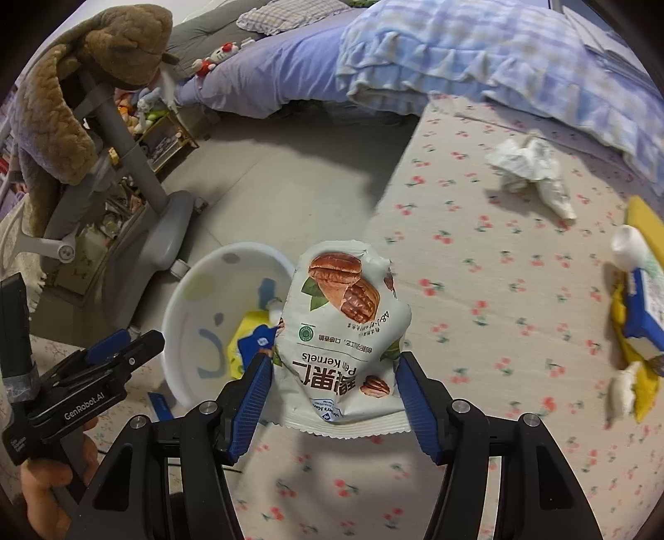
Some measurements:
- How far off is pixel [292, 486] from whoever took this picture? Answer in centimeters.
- It's 14.7 cm away.
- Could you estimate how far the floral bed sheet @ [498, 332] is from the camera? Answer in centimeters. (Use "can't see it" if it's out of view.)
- Its depth is about 15.1 cm.
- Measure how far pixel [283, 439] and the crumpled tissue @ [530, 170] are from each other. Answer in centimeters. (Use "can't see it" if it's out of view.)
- Roughly 28.8 cm in a straight line.
